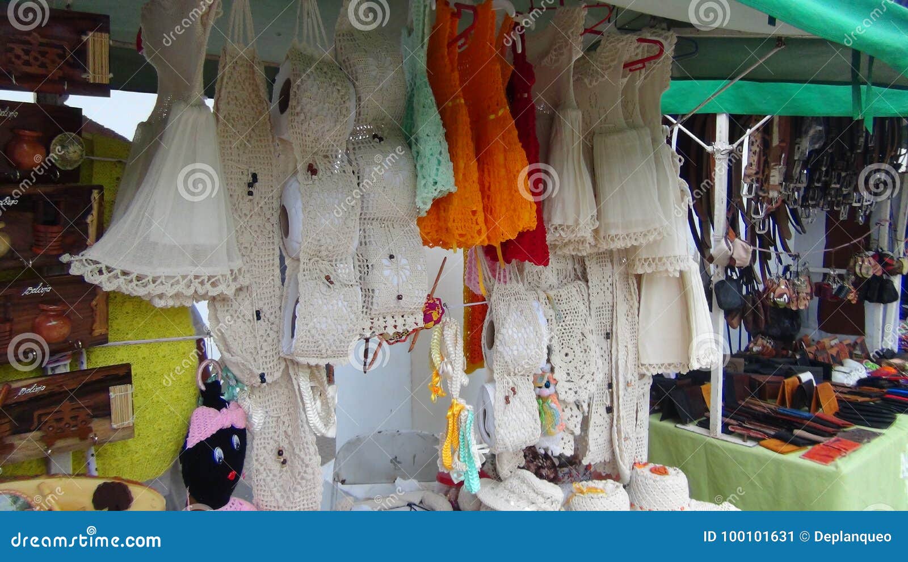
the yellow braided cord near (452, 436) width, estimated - 0.03 m.
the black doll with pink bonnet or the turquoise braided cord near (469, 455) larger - The black doll with pink bonnet.
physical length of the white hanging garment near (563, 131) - 0.51 m.
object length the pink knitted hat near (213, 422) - 0.11 m.
